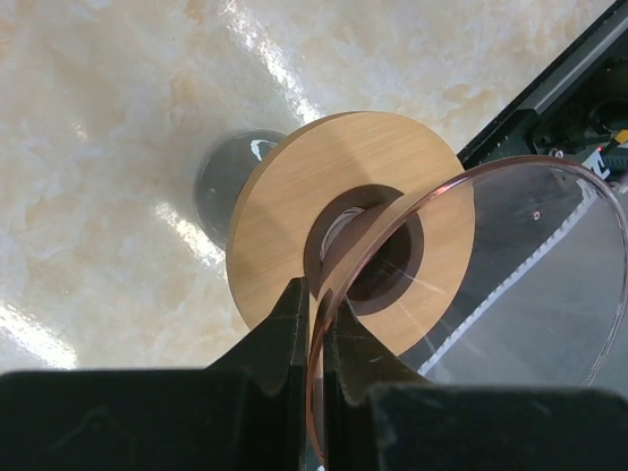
Checking: how far is the point at (153, 61) from the point at (401, 280)? Measure in mm. Tell me briefly. -> roughly 198 mm
depth from camera for the point at (452, 360)
Measure in mm. Tell me briefly. -> It's 183 mm away.
I want to know how far the point at (161, 451) is from the camera. Measure in mm. Tell me briefly. -> About 30 mm from the camera.
Along the viewing direction, how far away is the point at (401, 280)? Measure in mm. Tell me briefly. -> Around 190 mm.
Need depth of the point at (478, 15) from the camera. Measure in mm. Tell me briefly. -> Roughly 352 mm from the viewpoint.
Now find how far the point at (150, 78) is from the point at (161, 451). Measure in mm. Tell me briefly. -> Around 276 mm.
